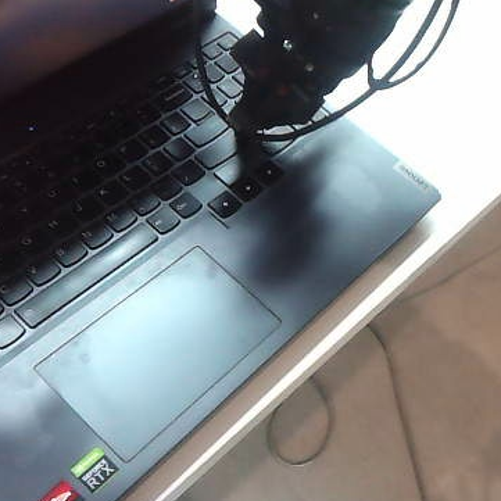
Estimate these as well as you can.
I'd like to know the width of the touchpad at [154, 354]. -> About 7.4 cm
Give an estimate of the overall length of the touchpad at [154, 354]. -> About 11.8 cm
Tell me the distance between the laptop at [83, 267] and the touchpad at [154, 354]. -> About 7.2 cm
